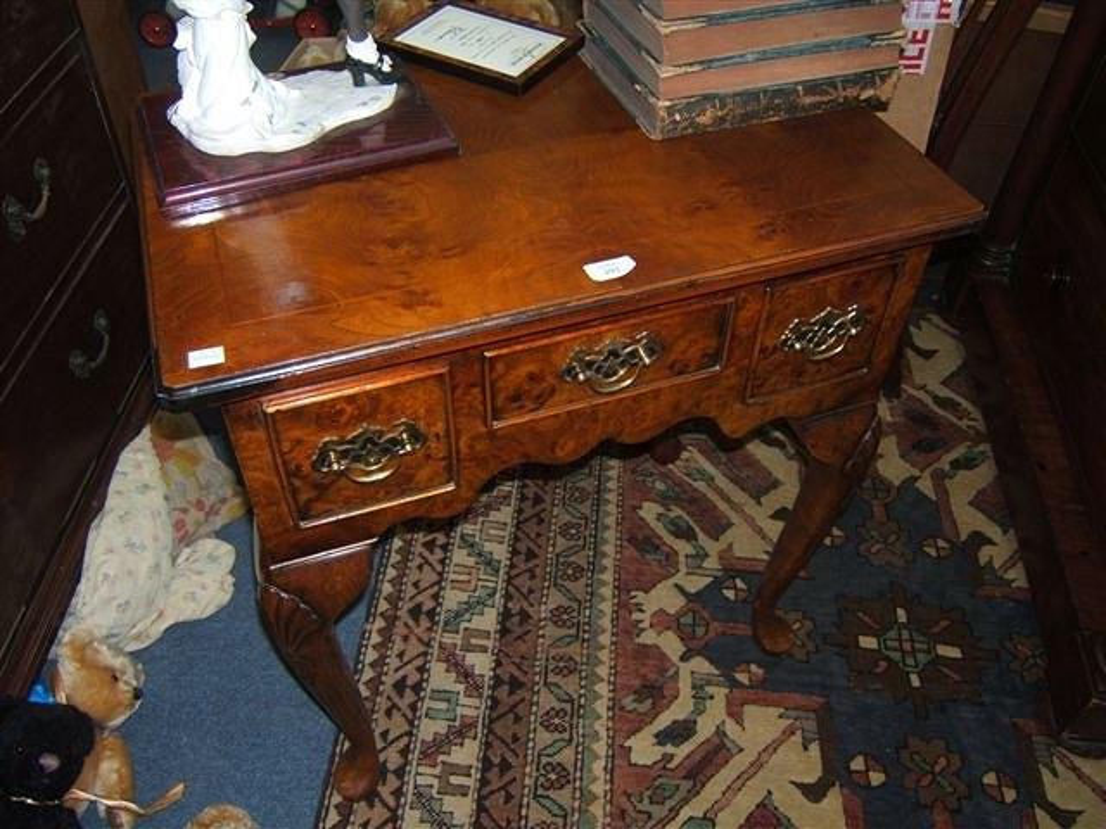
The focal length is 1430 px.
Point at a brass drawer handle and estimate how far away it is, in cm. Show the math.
Pixel: (368, 451)
Edge pixels: (311, 467), (425, 437)
Size in pixels = √((425 - 311)² + (467 - 437)²) = 118 px
True size ≈ 10.1 cm
Distance = focal length · true size / size in pixels = 1430 · 10.1 / 118 = 122.4 cm
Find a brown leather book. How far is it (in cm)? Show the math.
Pixel: (733, 102)
Edge pixels: (602, 82), (889, 99)
Size in pixels = √((889 - 602)² + (99 - 82)²) = 288 px
True size ≈ 28.0 cm
Distance = focal length · true size / size in pixels = 1430 · 28.0 / 288 = 139.0 cm
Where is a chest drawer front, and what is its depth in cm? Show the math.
Pixel: (605, 361)
Edge pixels: (489, 391), (728, 329)
Size in pixels = √((728 - 489)² + (391 - 329)²) = 247 px
True size ≈ 21.7 cm
Distance = focal length · true size / size in pixels = 1430 · 21.7 / 247 = 125.6 cm
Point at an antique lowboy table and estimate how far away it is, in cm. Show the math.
Pixel: (527, 337)
Edge pixels: (175, 406), (977, 206)
Size in pixels = √((977 - 175)² + (406 - 206)²) = 827 px
True size ≈ 73.2 cm
Distance = focal length · true size / size in pixels = 1430 · 73.2 / 827 = 126.6 cm
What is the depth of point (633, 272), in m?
1.213
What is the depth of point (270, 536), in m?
1.247
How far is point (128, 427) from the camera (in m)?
1.833
